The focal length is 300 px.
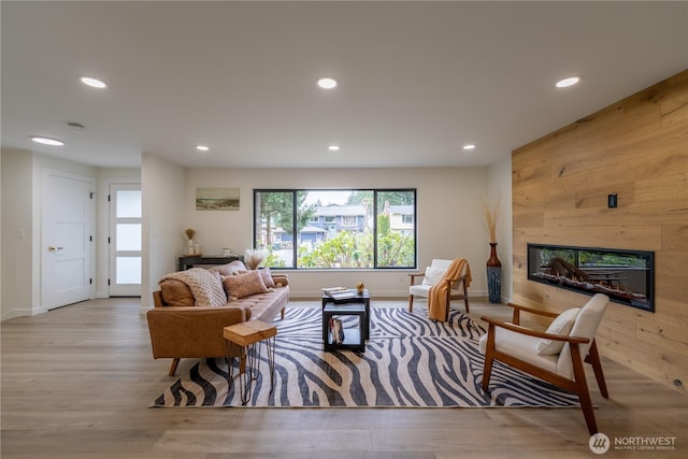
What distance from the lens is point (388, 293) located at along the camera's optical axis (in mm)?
5578

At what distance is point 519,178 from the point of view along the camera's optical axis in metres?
4.28

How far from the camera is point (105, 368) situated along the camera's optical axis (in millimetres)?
2734

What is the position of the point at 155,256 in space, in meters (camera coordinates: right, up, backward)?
(-2.89, -0.41, -4.53)

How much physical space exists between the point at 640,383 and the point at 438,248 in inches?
133

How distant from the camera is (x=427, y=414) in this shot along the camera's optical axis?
206cm

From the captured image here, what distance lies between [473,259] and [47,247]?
23.6 feet

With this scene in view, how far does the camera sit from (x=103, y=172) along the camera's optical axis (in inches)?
220

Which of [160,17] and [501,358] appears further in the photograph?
[501,358]

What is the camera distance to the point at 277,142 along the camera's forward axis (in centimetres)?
393

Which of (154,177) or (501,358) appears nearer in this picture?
(501,358)

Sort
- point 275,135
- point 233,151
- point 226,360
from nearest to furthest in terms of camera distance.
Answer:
point 226,360, point 275,135, point 233,151

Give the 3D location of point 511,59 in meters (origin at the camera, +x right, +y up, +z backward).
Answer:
(1.15, 1.17, -2.03)

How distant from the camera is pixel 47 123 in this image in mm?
3246

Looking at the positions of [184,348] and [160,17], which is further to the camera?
[184,348]

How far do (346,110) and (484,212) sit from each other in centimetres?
381

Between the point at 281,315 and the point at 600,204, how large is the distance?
4.00 m

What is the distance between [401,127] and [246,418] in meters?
3.10

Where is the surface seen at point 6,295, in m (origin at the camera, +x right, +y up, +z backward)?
(-4.95, -0.96, -4.34)

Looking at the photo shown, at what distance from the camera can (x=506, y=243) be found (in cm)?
492

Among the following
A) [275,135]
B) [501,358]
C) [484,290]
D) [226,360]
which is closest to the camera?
[501,358]

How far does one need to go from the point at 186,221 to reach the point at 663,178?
640 cm

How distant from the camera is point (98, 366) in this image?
278cm
